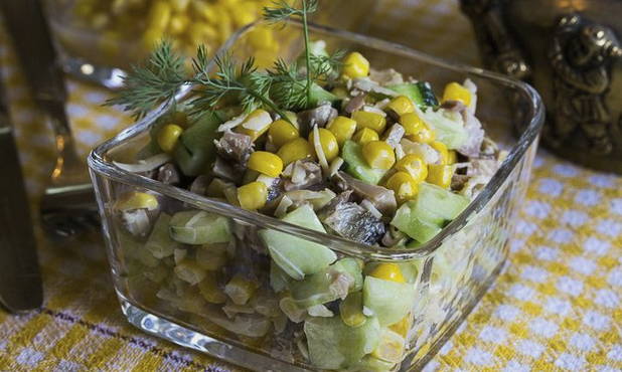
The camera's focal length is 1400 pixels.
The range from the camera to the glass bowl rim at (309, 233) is 36.2 centimetres.
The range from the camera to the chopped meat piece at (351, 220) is 37.5 centimetres.
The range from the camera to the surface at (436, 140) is 41.1 centimetres.
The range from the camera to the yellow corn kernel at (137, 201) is 39.0 centimetres.
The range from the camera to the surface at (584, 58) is 46.3 centimetres.
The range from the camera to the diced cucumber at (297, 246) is 36.5 centimetres.
